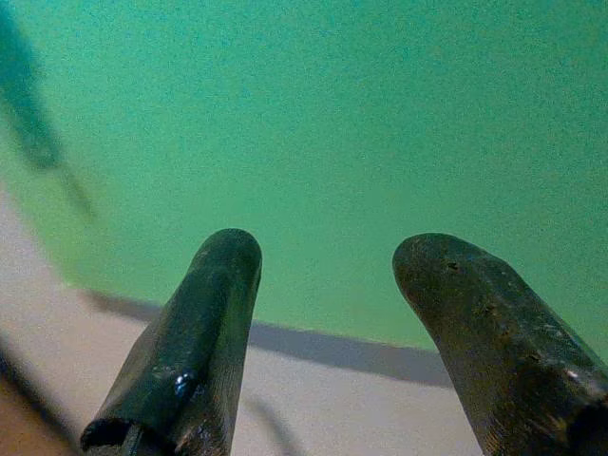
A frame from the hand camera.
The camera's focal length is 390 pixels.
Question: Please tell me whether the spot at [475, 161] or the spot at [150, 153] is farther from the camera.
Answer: the spot at [150, 153]

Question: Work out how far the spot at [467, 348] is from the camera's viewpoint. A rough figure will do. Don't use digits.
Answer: seven centimetres

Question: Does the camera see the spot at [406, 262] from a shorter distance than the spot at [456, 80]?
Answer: yep

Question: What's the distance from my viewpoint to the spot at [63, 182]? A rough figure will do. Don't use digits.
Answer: thirty centimetres

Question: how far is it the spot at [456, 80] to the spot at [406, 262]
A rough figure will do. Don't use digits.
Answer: nine centimetres

